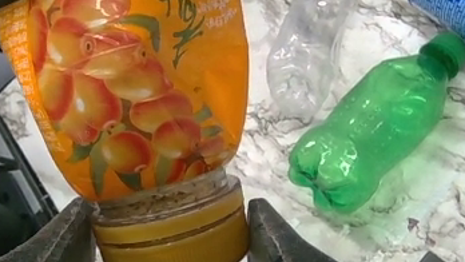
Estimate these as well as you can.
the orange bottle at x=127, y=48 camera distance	106 millimetres
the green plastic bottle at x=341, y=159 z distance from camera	335 millimetres
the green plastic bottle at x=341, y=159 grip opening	58 millimetres
